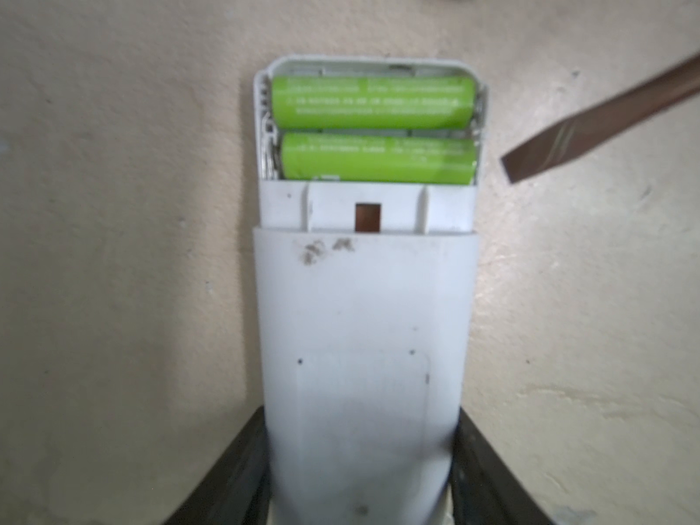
Question: How far is the surface at 678,179 from me, looking through this camera? [centimeters]
Answer: 7.7

Question: How far is the surface at 15,272 from me, looking through this camera? [centimeters]
Answer: 8.1

Question: How far is the surface at 431,65 from me, looking through this camera? [centimeters]
Answer: 6.4

Question: How far is the surface at 435,20 from me, looking through this camera? [centimeters]
Answer: 6.6

Question: How far is the surface at 309,227 from me, looking through this camera? [centimeters]
Answer: 6.4

Question: How far is the surface at 590,145 from me, looking through this camera? [centimeters]
Answer: 7.4

Question: Any idea how far the surface at 590,145 is from the surface at 678,179? [centimeters]
Answer: 2.8

Question: How far does the camera sit from the surface at 68,477? [centimeters]
Answer: 10.1

